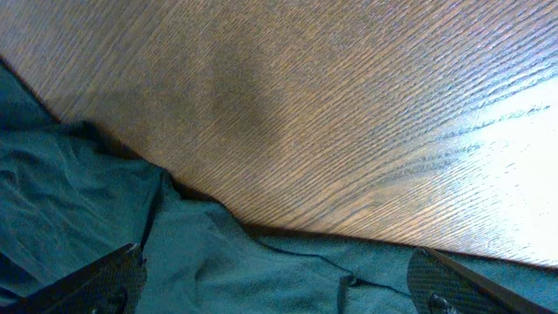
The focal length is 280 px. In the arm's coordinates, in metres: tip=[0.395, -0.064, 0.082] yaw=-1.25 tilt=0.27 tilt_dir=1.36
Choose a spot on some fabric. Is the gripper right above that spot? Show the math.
Fabric: at (88, 201)
Where the gripper would land: (311, 170)
Error right in the picture ≈ -0.176 m
Error up in the picture ≈ -0.039 m
Picture right, in the arm's axes = (cos(yaw), sin(yaw)) = (cos(-1.25), sin(-1.25)) = (0.315, -0.949)
Picture up, in the arm's axes = (-sin(yaw), cos(yaw)) = (0.949, 0.315)
Move = error right × picture right + error up × picture up = -0.176 × (0.315, -0.949) + (-0.039) × (0.949, 0.315) = (-0.092, 0.155) m
Target = tip + move = (0.395, -0.064) + (-0.092, 0.155) = (0.303, 0.091) m
Length of the move = √((-0.092)² + 0.155²) = 0.180 m
Lined up (within 0.02 m)? 0.180 ≥ 0.02, so no
